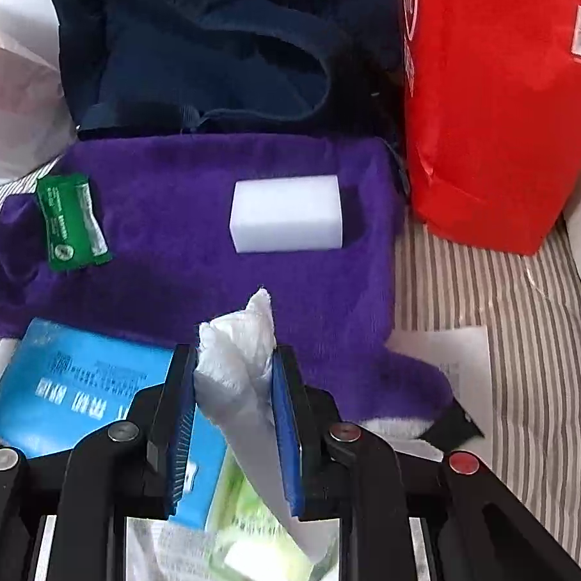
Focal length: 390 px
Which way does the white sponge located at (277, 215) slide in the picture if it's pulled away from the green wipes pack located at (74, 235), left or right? right
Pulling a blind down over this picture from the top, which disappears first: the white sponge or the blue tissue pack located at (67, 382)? the white sponge
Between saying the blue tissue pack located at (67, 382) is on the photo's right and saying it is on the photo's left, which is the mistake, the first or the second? the first
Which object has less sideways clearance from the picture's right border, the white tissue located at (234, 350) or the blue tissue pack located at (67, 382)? the white tissue
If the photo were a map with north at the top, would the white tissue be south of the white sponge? yes
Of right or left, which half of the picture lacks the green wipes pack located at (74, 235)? right
